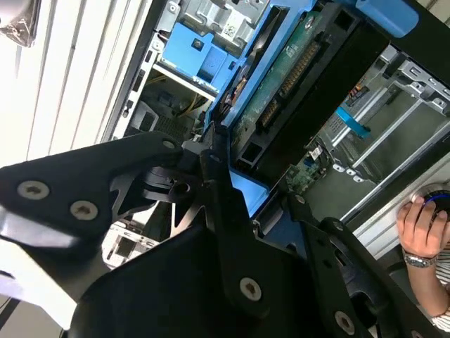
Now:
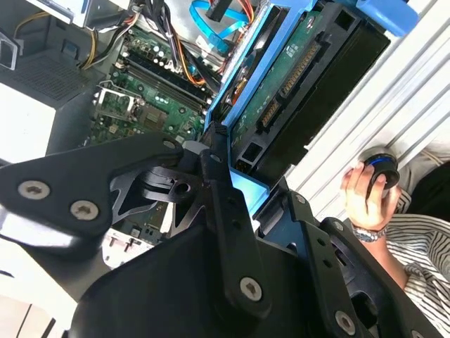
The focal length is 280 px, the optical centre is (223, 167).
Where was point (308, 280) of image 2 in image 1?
on the gripper
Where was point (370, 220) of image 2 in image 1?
[427, 250]
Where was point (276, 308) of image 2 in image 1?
on the gripper
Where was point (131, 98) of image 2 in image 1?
hidden
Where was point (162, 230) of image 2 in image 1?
hidden
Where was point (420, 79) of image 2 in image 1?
out of view
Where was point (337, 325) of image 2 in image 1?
on the gripper
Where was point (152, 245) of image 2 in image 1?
hidden
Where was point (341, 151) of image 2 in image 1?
hidden
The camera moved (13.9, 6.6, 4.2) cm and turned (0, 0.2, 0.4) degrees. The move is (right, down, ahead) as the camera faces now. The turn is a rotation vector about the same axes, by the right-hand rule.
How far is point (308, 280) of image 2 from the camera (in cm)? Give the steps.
In image 1: it moves with the camera, so can't triangulate
Depth ≈ 7.9 cm
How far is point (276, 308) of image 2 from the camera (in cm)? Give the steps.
In image 1: it moves with the camera, so can't triangulate
Depth ≈ 6.9 cm
